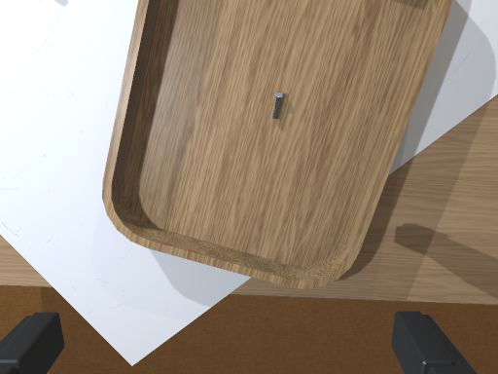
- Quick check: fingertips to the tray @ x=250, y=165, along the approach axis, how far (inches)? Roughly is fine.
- About 9 in.
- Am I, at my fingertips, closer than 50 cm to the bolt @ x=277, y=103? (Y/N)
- Y
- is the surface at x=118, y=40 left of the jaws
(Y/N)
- Y
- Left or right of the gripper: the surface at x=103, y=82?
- I'm going with left.
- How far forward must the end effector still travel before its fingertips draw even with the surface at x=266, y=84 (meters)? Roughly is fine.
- About 0.24 m.
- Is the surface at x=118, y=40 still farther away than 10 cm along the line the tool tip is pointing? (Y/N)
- Y
